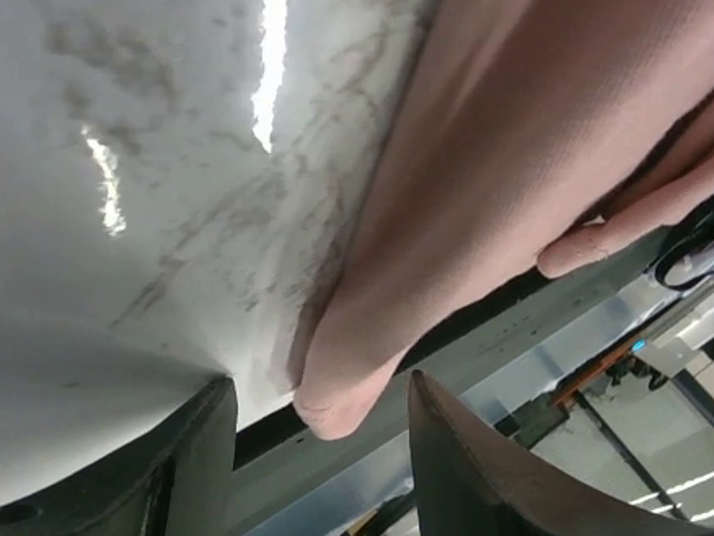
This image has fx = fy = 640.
Operator: What's the z-distance of the point at 26,118 from the camera?
A. 18.1 cm
B. 10.5 cm
C. 6.1 cm
Robot: C.
Operator: How far would I have to move to get from the point at 589,398 to the point at 687,398 in a straight line?
A. 27.7 cm
B. 13.3 cm
C. 57.8 cm
D. 6.4 cm
Robot: C.
Operator: Is the point at 581,70 nearer the camera than the point at 13,434 is?
A. No
B. Yes
Robot: B.
Operator: Would the point at 682,136 be more than 38 cm from the camera in this shot?
A. No
B. Yes
Robot: A.
Operator: How far back from the lens is the point at 687,398?
A. 720.0 cm
B. 408.1 cm
Robot: B.
Operator: quick check: the point at 131,246 or the point at 589,398 closer to cam?
A. the point at 131,246
B. the point at 589,398
Robot: A.
